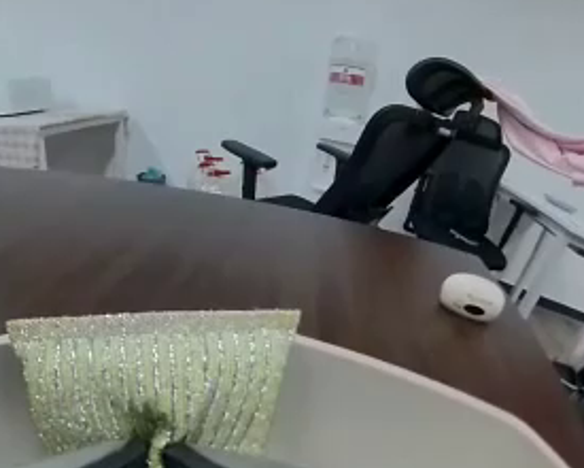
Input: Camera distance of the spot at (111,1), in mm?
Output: around 1966 millimeters
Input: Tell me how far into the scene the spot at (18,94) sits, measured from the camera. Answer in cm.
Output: around 169.6 centimeters
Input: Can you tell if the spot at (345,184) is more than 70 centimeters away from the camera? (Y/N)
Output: Y
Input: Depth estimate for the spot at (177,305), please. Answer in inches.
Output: around 10.1 inches
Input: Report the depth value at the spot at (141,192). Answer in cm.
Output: around 47.9 centimeters
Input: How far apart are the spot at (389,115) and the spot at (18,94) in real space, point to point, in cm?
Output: around 238.1 centimeters
